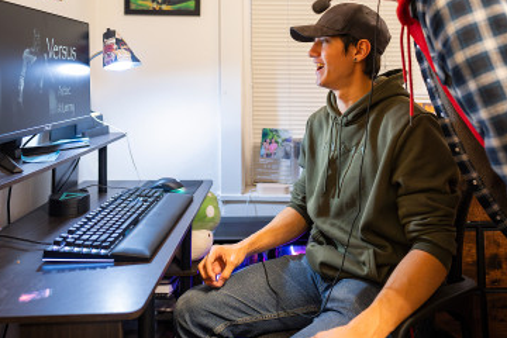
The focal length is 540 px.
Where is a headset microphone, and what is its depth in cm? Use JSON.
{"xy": [328, 0], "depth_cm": 128.9}
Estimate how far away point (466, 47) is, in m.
0.764
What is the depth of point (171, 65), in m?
2.334
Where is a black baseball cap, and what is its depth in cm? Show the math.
Position in the image: (347, 26)
Opposite edges: (290, 27), (387, 27)
Apparent size = 387 - 290 = 97 px
True size ≈ 28.4 cm
Depth = focal length · true size / apparent size = 540 · 28.4 / 97 = 158.1 cm
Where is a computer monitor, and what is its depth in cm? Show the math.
Position in the image: (26, 71)
Opposite edges: (21, 6), (28, 134)
Apparent size = √((28 - 21)² + (134 - 6)²) = 128 px
True size ≈ 32.3 cm
Depth = focal length · true size / apparent size = 540 · 32.3 / 128 = 136.3 cm
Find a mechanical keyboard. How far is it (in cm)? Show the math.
Position in the image: (121, 228)
Opposite edges: (44, 259), (192, 199)
Apparent size = √((192 - 44)² + (259 - 199)²) = 160 px
True size ≈ 37.9 cm
Depth = focal length · true size / apparent size = 540 · 37.9 / 160 = 127.9 cm
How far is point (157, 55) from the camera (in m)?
2.331
